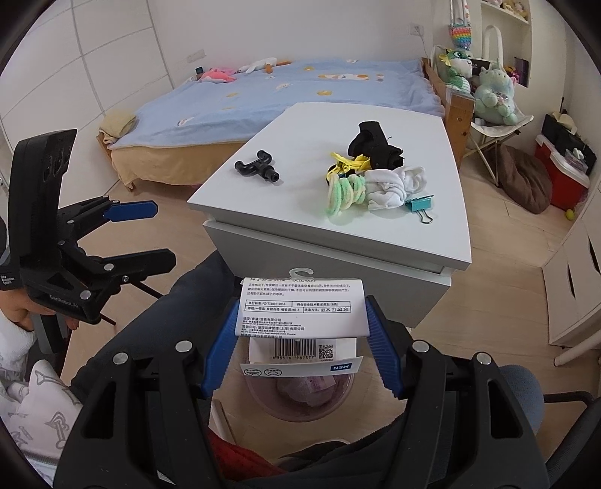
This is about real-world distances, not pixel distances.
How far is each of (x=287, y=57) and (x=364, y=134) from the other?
65.41 inches

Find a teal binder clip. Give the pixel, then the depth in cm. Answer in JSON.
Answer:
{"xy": [419, 205], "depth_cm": 21.3}

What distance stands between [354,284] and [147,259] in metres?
0.13

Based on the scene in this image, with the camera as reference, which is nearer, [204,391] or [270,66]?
[204,391]

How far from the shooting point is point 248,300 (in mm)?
113

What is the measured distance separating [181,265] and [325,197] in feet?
2.71

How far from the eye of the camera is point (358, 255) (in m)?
0.25

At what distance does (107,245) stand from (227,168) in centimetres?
130.2

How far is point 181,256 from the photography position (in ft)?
2.96

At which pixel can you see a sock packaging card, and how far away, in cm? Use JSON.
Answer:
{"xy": [301, 312], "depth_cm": 10.9}

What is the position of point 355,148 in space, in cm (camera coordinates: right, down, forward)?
(7.0, -12.1, 27.0)

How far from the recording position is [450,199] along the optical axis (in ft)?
0.73

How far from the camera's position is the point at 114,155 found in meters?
1.07

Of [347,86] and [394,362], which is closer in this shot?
[394,362]

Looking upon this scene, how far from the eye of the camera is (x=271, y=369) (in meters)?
0.11

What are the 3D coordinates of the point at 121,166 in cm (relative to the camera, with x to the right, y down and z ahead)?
(-117.4, -51.0, 112.1)

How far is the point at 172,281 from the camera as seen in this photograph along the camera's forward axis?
2.708ft

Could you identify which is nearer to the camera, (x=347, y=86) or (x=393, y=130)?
(x=393, y=130)

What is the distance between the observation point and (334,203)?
0.21 metres
